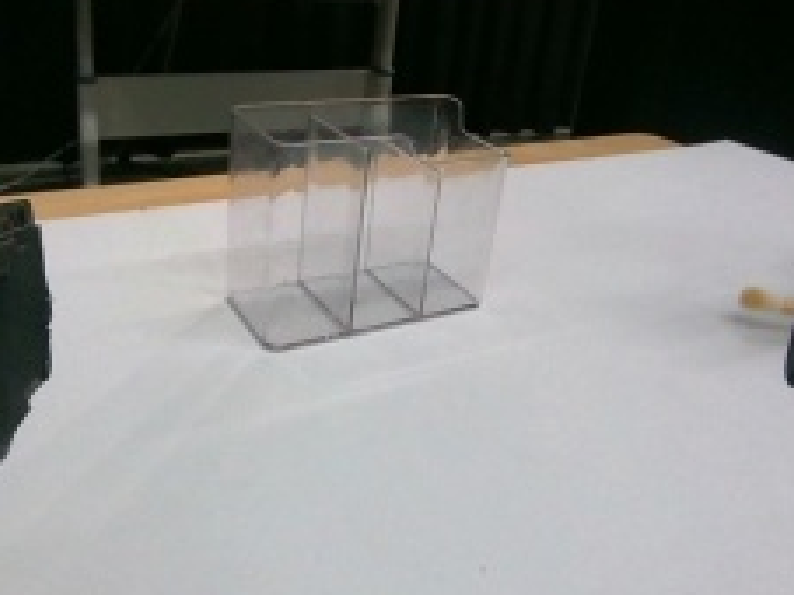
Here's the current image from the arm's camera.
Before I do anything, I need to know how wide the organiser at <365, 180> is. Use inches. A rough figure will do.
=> 5 in
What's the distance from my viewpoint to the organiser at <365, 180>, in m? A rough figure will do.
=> 0.34 m
